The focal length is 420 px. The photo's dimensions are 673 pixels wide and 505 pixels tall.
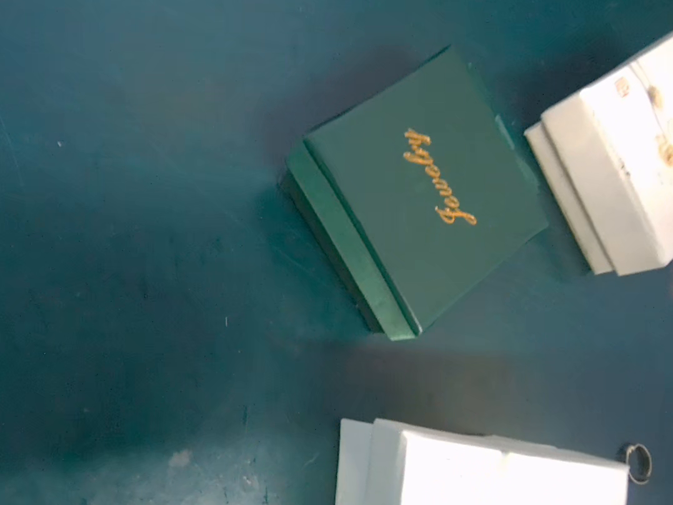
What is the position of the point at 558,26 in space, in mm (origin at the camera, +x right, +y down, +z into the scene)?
(119, -117, 291)

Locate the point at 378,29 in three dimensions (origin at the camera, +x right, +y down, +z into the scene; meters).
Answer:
(0.017, -0.102, 0.234)

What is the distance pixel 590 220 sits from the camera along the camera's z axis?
25.2 centimetres

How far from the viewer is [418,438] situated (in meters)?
0.144

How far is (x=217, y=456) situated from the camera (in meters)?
0.157

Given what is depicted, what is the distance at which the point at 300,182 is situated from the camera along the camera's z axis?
0.579 feet

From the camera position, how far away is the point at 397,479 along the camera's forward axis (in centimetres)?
14.2

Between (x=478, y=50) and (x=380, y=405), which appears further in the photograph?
(x=478, y=50)

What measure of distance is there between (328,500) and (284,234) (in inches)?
4.37

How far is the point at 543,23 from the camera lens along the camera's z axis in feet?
0.939

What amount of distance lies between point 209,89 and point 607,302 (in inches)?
9.32

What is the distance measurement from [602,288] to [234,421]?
21.6 centimetres

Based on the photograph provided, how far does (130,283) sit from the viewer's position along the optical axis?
155mm

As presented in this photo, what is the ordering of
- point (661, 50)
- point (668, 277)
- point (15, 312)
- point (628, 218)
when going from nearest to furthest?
point (15, 312)
point (628, 218)
point (661, 50)
point (668, 277)

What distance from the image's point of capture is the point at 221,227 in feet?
0.579

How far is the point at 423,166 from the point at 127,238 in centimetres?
12.2

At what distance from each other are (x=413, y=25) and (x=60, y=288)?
0.691 ft

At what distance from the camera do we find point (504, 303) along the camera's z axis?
0.780ft

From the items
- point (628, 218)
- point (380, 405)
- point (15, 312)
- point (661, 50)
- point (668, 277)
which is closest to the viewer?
point (15, 312)

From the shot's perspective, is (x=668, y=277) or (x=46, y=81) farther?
(x=668, y=277)

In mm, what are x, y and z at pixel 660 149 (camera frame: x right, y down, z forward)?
(146, -42, 246)

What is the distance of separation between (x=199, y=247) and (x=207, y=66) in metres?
0.076
